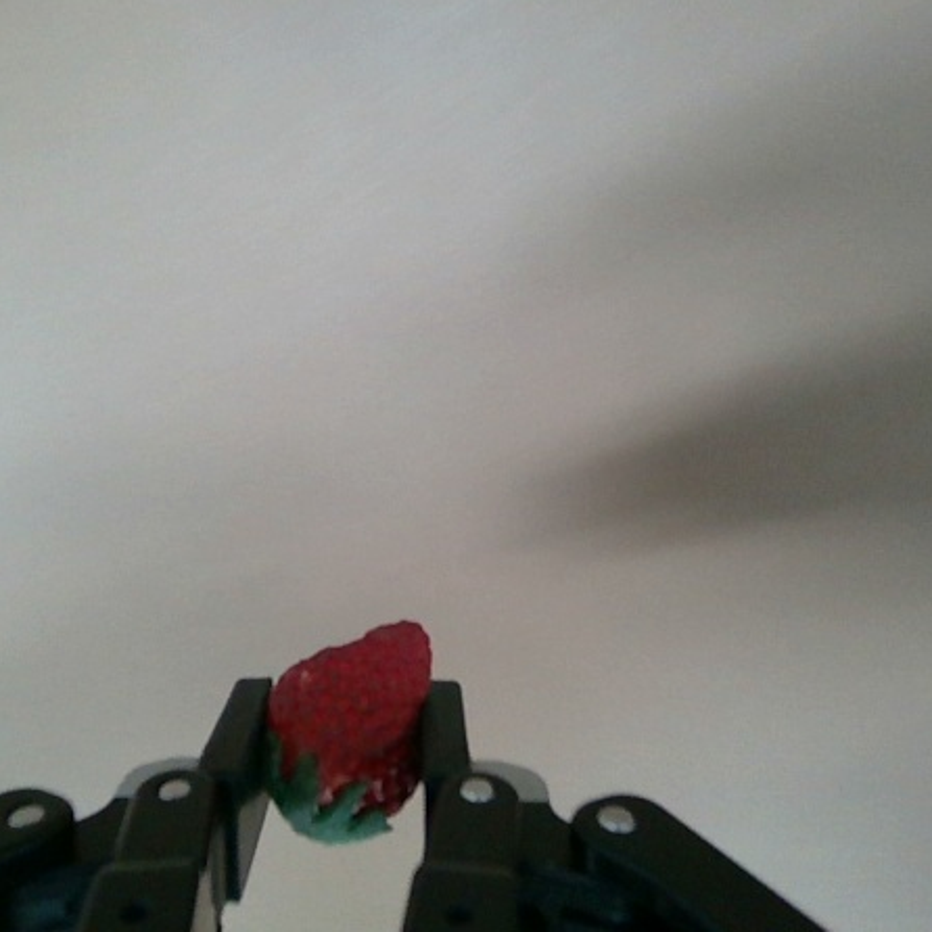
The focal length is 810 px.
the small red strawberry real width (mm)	25
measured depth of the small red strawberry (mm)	132
